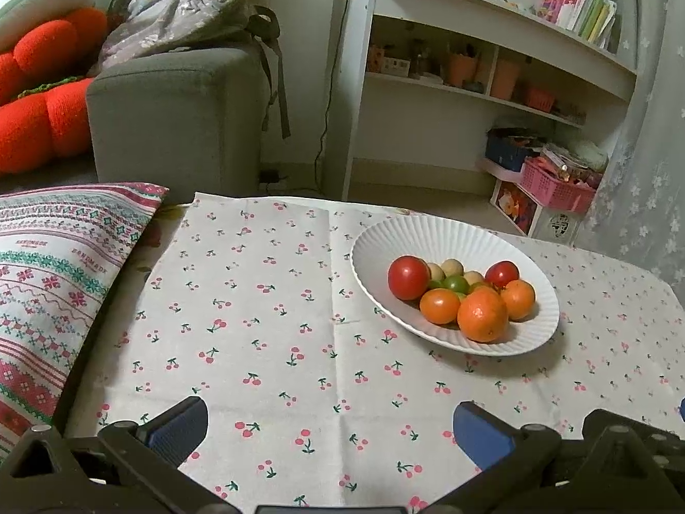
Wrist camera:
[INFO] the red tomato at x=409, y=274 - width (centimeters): 3.6
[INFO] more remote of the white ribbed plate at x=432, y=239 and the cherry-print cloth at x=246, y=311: white ribbed plate
